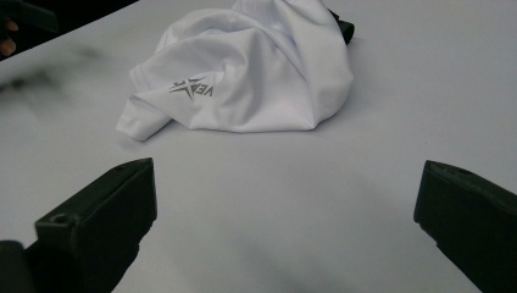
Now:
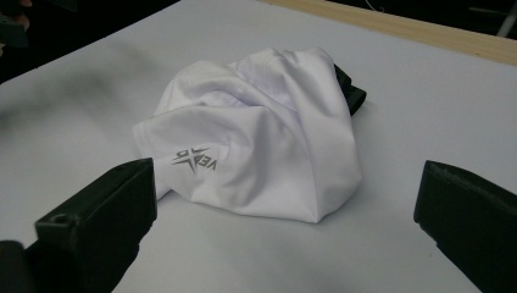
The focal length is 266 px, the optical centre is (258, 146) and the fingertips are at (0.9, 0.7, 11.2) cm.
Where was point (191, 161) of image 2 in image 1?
[188, 89]
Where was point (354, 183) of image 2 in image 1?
[346, 84]
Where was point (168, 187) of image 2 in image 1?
[168, 116]
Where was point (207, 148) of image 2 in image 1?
[204, 77]
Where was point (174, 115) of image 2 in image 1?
[170, 50]
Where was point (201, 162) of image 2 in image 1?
[198, 91]
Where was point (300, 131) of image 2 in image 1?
[293, 49]
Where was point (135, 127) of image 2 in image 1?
[132, 70]
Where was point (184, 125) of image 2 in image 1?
[180, 58]
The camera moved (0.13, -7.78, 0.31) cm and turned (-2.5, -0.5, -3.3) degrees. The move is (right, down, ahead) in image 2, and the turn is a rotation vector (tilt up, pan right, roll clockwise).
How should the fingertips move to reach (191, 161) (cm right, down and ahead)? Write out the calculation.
In image 1: (188, 89)
Lens distortion: small
With the camera's turn undone = (188, 89) rotated by (2.5, 0.5, 3.3) degrees = (193, 73)
Parallax in y = 73 − 161 = -88 px
Pixels from centre = 73 − 146 = -73 px
Depth = (focal length × move down − pixels from centre × move ahead) ÷ parallax = (266 × (-7.78) − (-73) × 0.31) ÷ (-88) = (-2069.48 − (-22.63)) ÷ (-88) = -2046.85 ÷ (-88) = 23.3 cm
Right of the camera = (x − centre x) × depth ÷ focal length = (191 − 258) × 23.3 ÷ 266 = -5.9 cm
Down from the camera = (y − centre y) × depth ÷ focal length = (161 − 146) × 23.3 ÷ 266 = 1.3 cm
From the fingertips = (right, down, depth) − fingertips = (-5.9, 1.3, 23.3) − (0.9, 0.7, 11.2) = (-6.8, 0.6, 12.1) cm
Between the fingers? no
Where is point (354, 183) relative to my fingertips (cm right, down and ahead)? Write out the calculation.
In image 1: (346, 84)
Lens distortion: small
With the camera's turn undone = (346, 84) rotated by (2.5, 0.5, 3.3) degrees = (353, 77)
Parallax in y = 77 − 183 = -106 px
Pixels from centre = 77 − 146 = -69 px
Depth = (focal length × move down − pixels from centre × move ahead) ÷ parallax = (266 × (-7.78) − (-69) × 0.31) ÷ (-106) = (-2069.48 − (-21.39)) ÷ (-106) = -2048.09 ÷ (-106) = 19.3 cm
Right of the camera = (x − centre x) × depth ÷ focal length = (354 − 258) × 19.3 ÷ 266 = 7.0 cm
Down from the camera = (y − centre y) × depth ÷ focal length = (183 − 146) × 19.3 ÷ 266 = 2.7 cm
From the fingertips = (right, down, depth) − fingertips = (7.0, 2.7, 19.3) − (0.9, 0.7, 11.2) = (6.1, 2.0, 8.1) cm
Between the fingers? no
